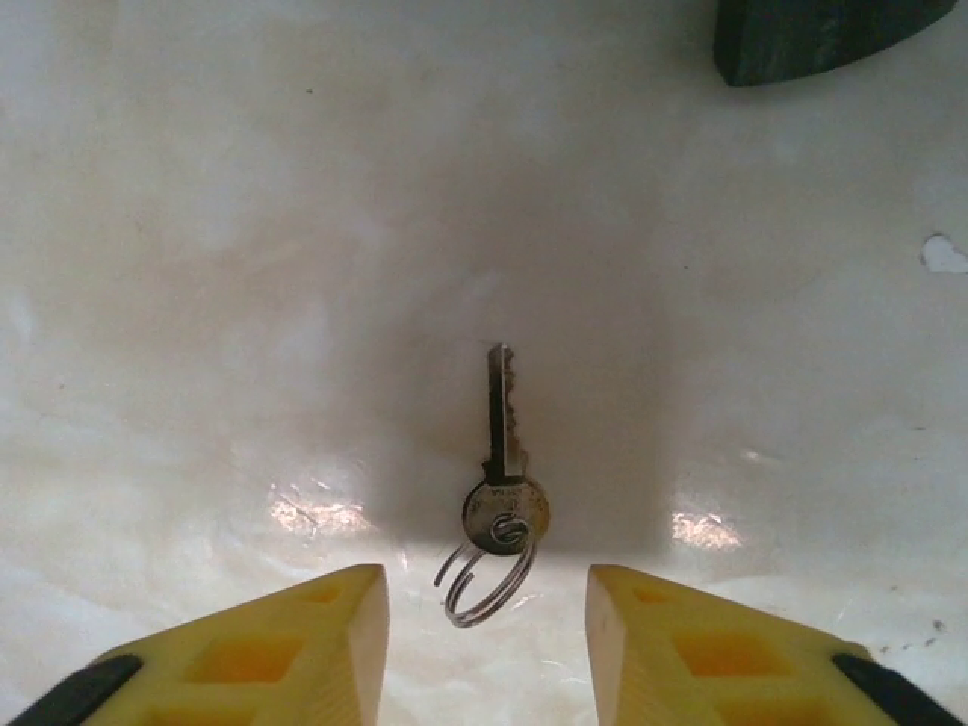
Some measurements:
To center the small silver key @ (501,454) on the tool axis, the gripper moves 0.3 centimetres right and 1.1 centimetres up.
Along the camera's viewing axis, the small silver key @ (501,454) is 11.0 centimetres out.
